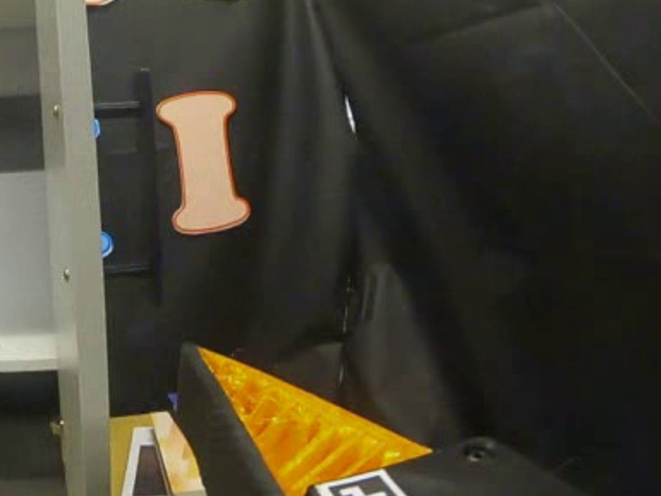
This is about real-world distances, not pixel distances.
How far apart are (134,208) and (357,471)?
2.990 feet

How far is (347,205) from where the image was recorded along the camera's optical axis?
1138 mm

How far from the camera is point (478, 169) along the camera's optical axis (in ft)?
2.916

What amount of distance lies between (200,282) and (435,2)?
27.82 inches

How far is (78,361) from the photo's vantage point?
9.56 inches

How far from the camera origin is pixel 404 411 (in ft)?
3.578

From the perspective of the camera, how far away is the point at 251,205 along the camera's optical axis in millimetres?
1078

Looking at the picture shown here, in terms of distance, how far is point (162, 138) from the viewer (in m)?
0.954

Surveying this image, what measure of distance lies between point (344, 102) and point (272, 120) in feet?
0.519

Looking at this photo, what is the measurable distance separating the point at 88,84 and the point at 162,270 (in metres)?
0.811

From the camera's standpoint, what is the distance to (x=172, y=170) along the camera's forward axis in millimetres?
974

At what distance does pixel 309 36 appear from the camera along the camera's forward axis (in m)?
1.078

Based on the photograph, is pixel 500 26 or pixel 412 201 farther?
pixel 412 201

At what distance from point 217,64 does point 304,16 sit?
0.237 meters

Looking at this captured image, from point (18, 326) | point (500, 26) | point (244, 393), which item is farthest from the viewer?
point (500, 26)

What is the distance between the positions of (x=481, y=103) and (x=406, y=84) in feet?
0.570

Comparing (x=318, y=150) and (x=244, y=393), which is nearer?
(x=244, y=393)

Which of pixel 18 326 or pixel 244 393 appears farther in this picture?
pixel 18 326

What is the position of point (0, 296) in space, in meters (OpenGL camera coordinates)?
(-0.446, -0.093, -0.670)

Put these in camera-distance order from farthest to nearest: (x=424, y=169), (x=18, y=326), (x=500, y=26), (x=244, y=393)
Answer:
(x=424, y=169) → (x=500, y=26) → (x=18, y=326) → (x=244, y=393)

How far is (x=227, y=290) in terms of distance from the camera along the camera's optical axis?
1.077m

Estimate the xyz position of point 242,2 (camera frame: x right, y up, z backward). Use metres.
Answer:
(-0.148, 0.561, -1.023)

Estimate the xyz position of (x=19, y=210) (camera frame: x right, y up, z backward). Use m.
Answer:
(-0.420, 0.050, -0.663)
